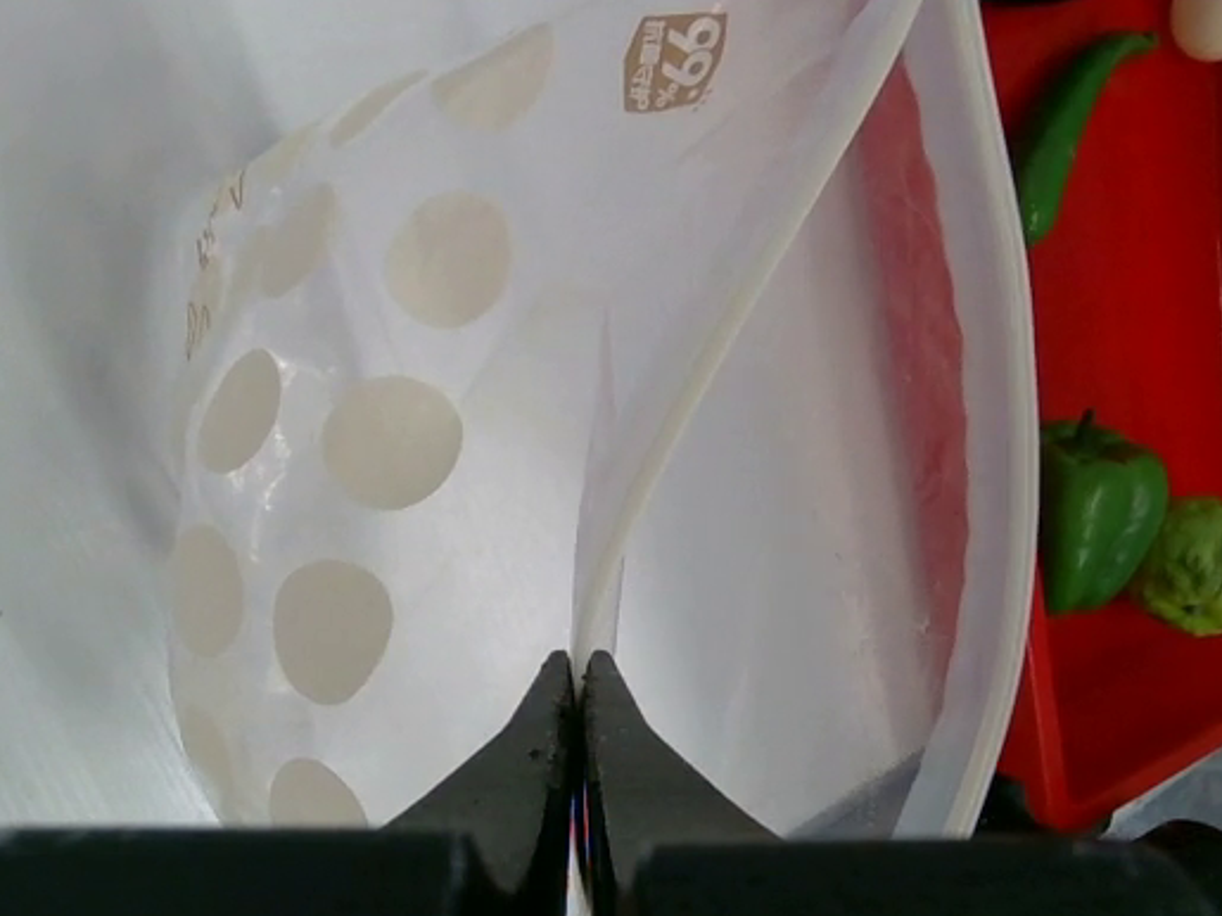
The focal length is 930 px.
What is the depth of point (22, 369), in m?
0.30
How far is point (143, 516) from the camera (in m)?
0.32
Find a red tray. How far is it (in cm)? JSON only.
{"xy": [1187, 266], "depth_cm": 52.8}
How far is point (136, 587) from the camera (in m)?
0.32
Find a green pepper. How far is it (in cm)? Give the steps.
Pixel: (1104, 482)
Edge pixels: (1104, 430), (1104, 603)
Size in pixels = 603 - 430 = 173 px
Physical size ≈ 8.4 cm
Distance = focal length × physical size / size in pixels = 930 × 8.4 / 173 = 45.2 cm
